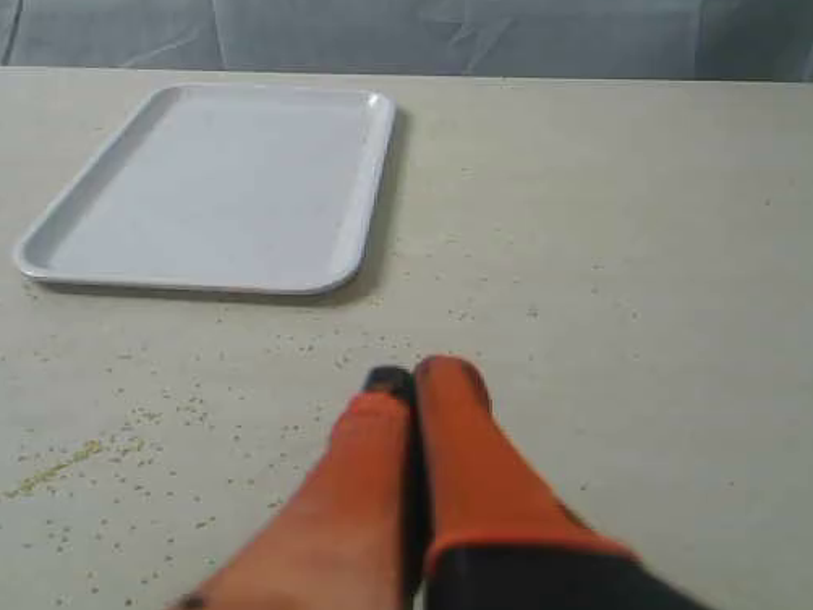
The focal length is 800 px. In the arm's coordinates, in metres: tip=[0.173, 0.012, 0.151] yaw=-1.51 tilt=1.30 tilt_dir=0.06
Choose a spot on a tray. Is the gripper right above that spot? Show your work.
Tray: pixel (217, 188)
Where the gripper would land: below the image
Offset right in the image ~ -0.116 m
Offset up in the image ~ 0.354 m
Image right, in the arm's axes = (cos(yaw), sin(yaw)) = (cos(-1.51), sin(-1.51)) = (0.061, -0.998)
Image up, in the arm's axes = (-sin(yaw), cos(yaw)) = (0.998, 0.061)
Move = offset right * image right + offset up * image up = -0.116 * (0.061, -0.998) + 0.354 * (0.998, 0.061) = (0.346, 0.137) m
Goal = tip + move = (0.173, 0.012) + (0.346, 0.137) = (0.519, 0.149) m
Length of the move = sqrt(0.346**2 + 0.137**2) = 0.372 m
Lined up (within 0.02 m)? 0.372 >= 0.02, so no
